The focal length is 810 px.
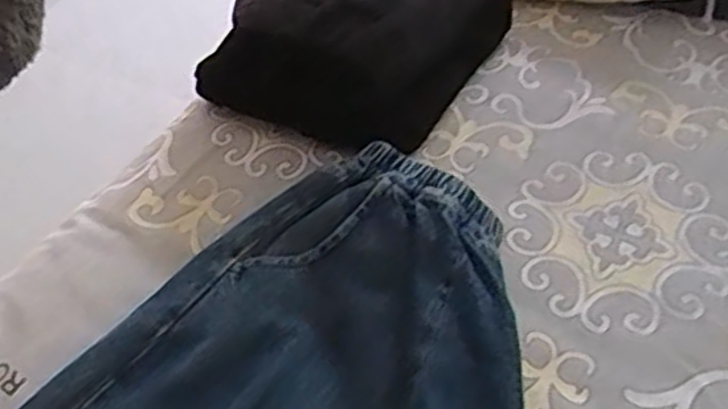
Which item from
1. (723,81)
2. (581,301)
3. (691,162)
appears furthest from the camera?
(723,81)

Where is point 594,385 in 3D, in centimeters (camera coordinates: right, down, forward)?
(14.2, 11.6, 57.4)

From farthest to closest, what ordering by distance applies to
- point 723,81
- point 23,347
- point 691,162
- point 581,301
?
point 723,81, point 691,162, point 581,301, point 23,347

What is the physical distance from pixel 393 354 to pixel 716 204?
0.963ft

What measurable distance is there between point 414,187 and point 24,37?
357mm

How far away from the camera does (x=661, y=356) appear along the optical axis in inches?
23.18

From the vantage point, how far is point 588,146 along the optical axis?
721mm

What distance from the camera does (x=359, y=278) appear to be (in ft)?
1.891

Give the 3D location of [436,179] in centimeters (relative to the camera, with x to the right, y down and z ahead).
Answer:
(4.9, -1.9, 62.6)

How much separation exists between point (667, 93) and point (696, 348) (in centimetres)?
27.1

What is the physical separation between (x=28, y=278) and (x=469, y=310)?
0.322 m

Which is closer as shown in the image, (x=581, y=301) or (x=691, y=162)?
(x=581, y=301)

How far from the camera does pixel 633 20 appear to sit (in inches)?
33.69

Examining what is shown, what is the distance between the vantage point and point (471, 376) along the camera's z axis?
20.55 inches

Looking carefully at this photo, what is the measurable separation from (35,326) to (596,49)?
0.580 meters

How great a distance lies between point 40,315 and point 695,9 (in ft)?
2.177

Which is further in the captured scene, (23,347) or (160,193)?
(160,193)

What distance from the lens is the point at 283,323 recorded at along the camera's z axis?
558mm

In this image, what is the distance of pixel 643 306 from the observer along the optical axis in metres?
0.616

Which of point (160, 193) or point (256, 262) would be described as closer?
point (256, 262)

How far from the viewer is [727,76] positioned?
0.802 meters

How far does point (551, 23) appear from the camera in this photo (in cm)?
85.4

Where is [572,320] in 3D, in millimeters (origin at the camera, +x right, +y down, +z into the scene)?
(136, 78, 604)
